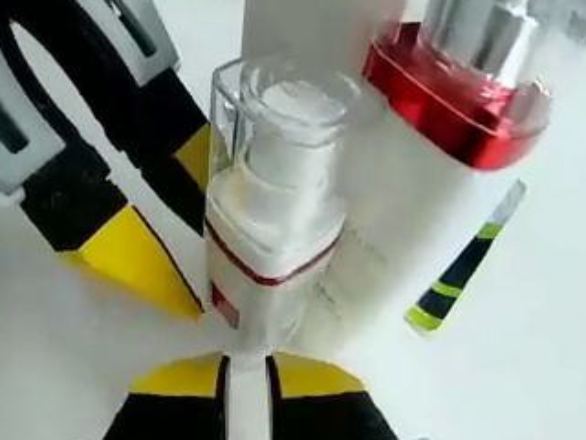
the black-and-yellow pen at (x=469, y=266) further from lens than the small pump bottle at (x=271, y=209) Yes
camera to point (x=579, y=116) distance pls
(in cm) 36.7 cm
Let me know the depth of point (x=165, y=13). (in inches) 13.5 in
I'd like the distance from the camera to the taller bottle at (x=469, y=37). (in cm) 5.9 cm
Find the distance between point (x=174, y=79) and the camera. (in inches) 4.7 in
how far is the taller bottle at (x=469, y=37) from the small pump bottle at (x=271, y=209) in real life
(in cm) 5.1 cm
